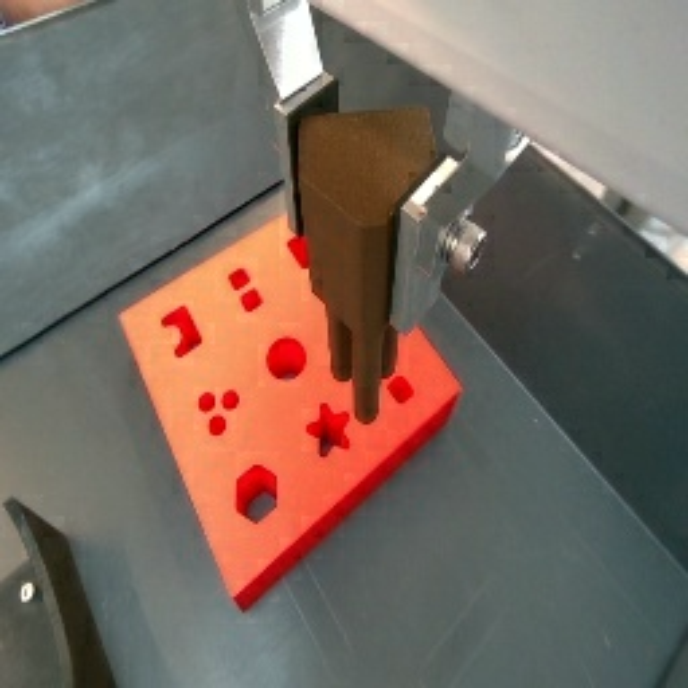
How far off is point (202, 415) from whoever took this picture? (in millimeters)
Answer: 353mm
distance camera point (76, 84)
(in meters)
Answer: 0.440m
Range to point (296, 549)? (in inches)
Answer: 12.9in
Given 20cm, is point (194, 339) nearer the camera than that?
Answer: no
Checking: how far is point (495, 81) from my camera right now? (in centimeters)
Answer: 7.3cm
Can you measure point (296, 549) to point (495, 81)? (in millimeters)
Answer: 303mm
